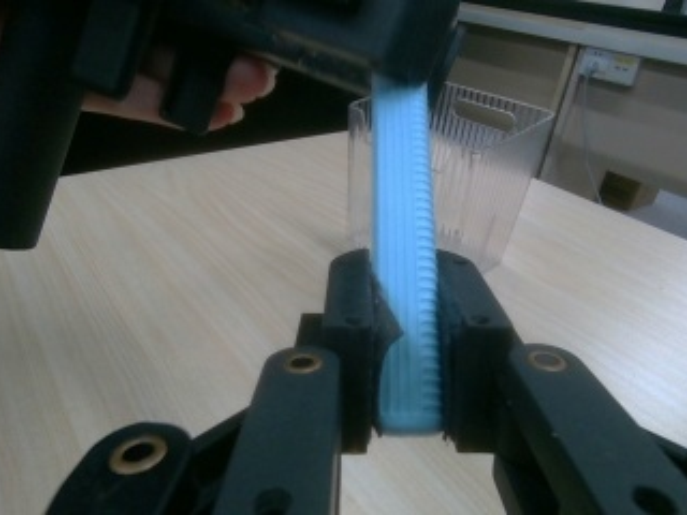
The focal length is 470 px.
Operator: How far apart, point to point, are the ribbed blue toothbrush near column 406, row 267 and pixel column 503, row 425 in meters? Tell me briefly.
Robot: About 0.035 metres apart.
Operator: Is it the case that pixel column 683, row 189 is closer to the camera than the ribbed blue toothbrush near column 406, row 267?
Robot: no
Operator: Looking at this photo, what's the depth of pixel column 597, row 256 in meters? Tell me briefly.
Robot: Estimated at 0.380 metres.
